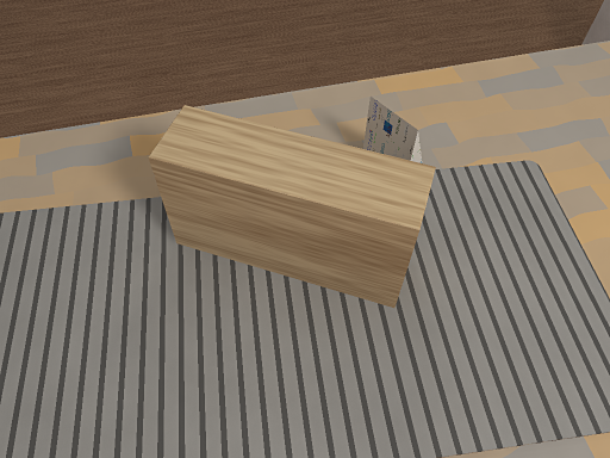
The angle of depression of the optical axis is 54°.
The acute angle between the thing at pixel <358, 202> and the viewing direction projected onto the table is 72°.
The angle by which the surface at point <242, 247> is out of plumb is 0°.
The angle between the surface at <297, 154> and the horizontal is 0°.
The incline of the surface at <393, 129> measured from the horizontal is 90°.
